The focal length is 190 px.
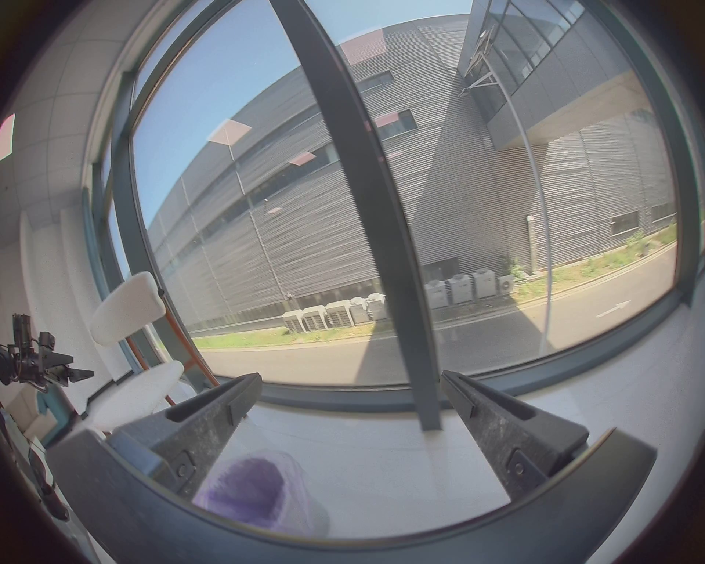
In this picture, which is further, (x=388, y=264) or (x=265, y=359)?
(x=265, y=359)

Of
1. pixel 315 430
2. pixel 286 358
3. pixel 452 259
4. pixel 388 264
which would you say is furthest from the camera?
pixel 286 358

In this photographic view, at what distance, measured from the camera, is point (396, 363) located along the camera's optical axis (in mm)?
595

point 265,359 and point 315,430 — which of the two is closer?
point 315,430

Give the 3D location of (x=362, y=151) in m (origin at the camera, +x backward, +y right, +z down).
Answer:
(-0.245, 0.017, -0.193)

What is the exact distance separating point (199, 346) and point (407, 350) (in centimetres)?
139.4

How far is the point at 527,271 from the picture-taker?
377mm

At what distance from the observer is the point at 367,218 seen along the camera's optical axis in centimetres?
28.0

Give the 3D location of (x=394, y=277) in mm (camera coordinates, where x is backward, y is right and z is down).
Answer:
(-298, 68, -9)

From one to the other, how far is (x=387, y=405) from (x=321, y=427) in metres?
0.267

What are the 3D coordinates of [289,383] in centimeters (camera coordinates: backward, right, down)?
(-81.1, -29.3, 47.3)

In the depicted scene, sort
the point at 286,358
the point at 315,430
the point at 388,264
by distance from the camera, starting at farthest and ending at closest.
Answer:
the point at 286,358
the point at 315,430
the point at 388,264

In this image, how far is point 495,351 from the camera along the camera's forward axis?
46.3 cm

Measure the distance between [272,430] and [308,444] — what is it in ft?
0.659

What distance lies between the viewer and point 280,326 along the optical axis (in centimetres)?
71.5

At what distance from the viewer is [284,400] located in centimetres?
73.6

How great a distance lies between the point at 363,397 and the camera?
0.614 metres

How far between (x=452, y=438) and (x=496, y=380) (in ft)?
0.716

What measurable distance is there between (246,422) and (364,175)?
1.049 m

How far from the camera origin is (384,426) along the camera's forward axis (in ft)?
1.721

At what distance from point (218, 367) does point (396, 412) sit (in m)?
1.162

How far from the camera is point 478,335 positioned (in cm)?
47.2

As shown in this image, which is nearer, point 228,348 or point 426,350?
point 426,350
